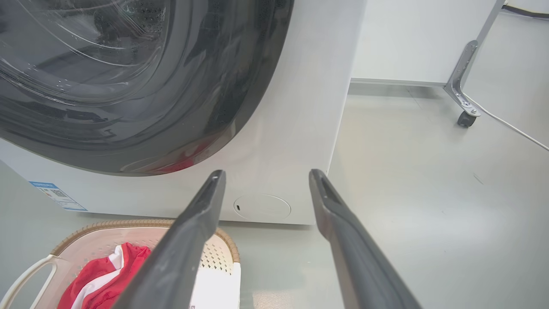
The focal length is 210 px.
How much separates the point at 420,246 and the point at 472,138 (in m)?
0.492

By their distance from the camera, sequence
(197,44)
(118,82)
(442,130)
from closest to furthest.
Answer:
(197,44), (118,82), (442,130)

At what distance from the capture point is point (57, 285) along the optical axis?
28.8cm

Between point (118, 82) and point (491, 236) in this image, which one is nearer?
point (118, 82)

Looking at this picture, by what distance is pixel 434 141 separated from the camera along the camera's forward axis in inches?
26.27

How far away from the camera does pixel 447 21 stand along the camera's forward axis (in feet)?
2.072

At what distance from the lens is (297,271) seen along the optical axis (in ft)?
1.351

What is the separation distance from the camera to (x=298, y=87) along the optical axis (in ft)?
0.747

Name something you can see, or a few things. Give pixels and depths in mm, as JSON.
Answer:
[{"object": "caster", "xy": [465, 118], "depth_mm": 695}, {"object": "basket", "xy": [107, 225], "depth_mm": 328}]

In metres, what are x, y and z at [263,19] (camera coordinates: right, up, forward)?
(-0.010, 0.122, 0.168)

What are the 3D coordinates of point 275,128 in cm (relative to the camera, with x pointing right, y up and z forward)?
(0.0, 5.5, 26.8)

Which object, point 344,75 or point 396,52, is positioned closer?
point 344,75

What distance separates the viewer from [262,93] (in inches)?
8.48

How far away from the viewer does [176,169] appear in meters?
0.292

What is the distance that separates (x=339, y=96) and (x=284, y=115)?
65mm

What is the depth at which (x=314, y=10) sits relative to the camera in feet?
0.580

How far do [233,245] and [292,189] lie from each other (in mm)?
129

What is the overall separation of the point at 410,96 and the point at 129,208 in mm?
1047
